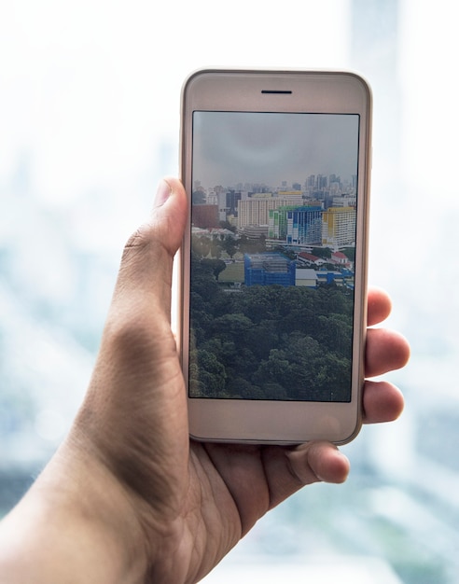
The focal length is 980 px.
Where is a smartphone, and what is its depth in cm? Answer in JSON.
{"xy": [273, 255], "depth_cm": 36.9}
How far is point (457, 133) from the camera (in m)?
0.440
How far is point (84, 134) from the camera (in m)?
0.440
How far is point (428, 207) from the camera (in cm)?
44.4
